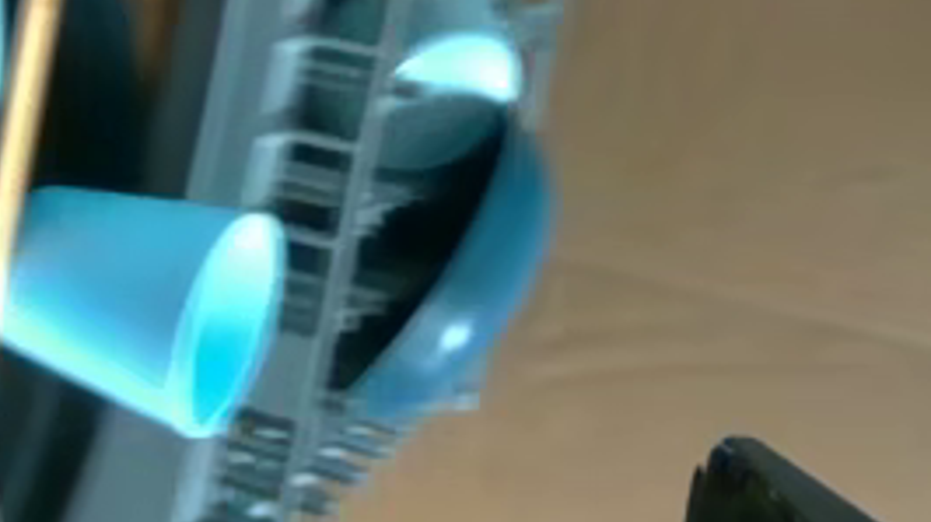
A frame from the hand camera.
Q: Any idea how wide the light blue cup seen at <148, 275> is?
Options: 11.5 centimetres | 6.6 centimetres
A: 6.6 centimetres
